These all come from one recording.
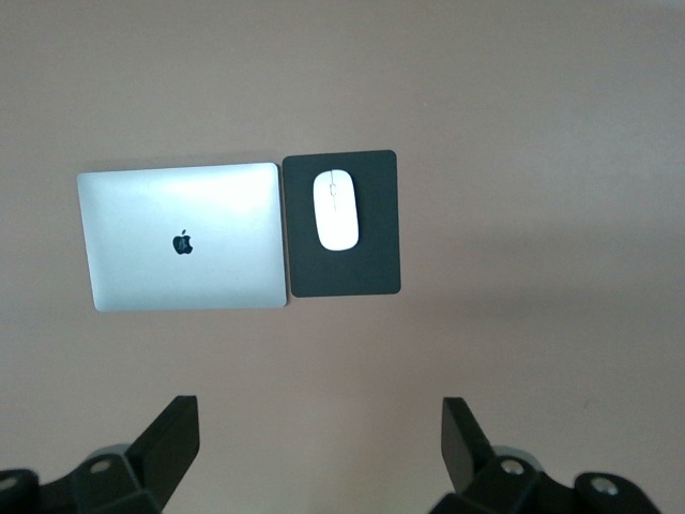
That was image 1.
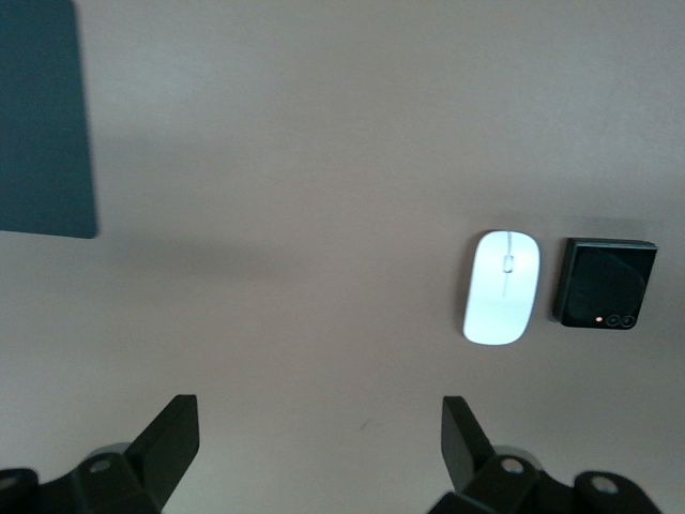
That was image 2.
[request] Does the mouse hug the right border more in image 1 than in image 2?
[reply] No.
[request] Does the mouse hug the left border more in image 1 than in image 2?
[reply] Yes.
